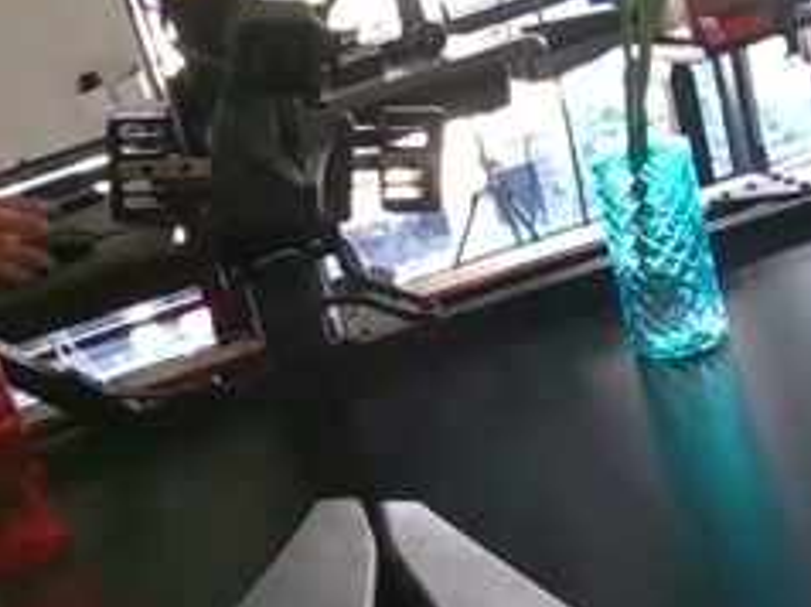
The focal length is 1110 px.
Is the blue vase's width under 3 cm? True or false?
False.
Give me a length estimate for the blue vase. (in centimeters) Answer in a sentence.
The longest visible dimension of the blue vase is 10.0 cm.
